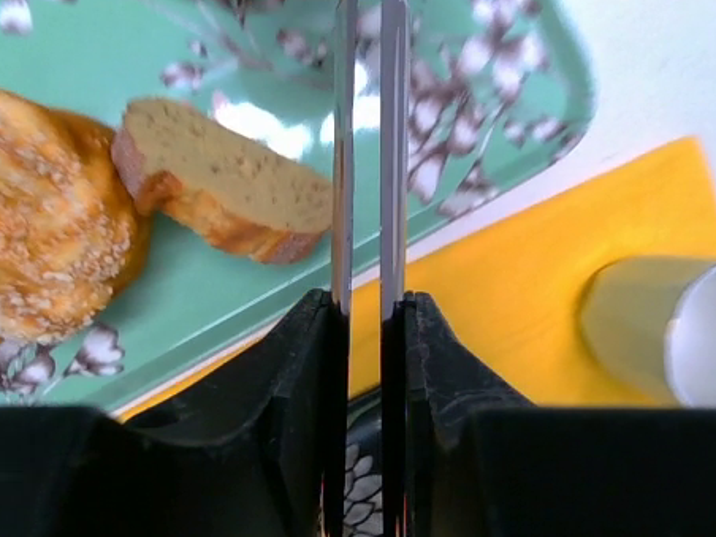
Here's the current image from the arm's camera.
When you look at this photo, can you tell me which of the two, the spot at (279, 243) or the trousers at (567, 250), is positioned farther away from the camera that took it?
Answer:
This photo doesn't show any trousers.
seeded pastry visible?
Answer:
yes
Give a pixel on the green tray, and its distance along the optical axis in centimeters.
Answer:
(119, 64), 33.8 centimetres
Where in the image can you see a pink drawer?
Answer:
I can't see the pink drawer here.
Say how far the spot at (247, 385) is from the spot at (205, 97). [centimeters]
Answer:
About 28.6 centimetres apart.
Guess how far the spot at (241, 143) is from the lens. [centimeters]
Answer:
About 27.8 centimetres from the camera.
